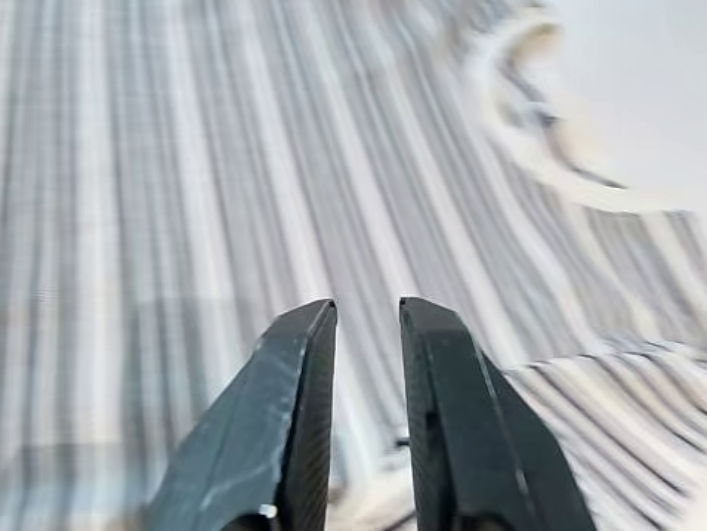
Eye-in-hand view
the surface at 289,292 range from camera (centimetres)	18.1
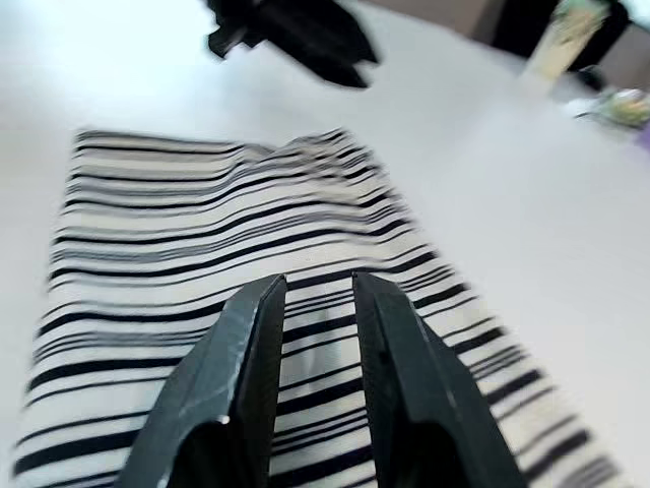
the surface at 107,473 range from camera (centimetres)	8.3
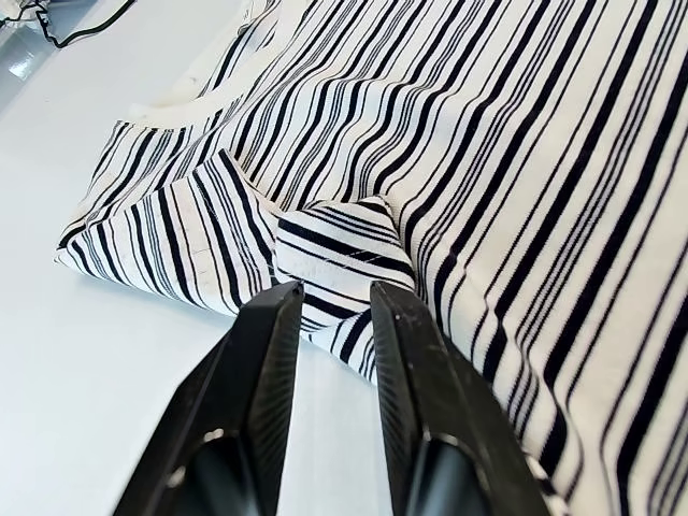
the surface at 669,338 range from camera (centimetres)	8.5
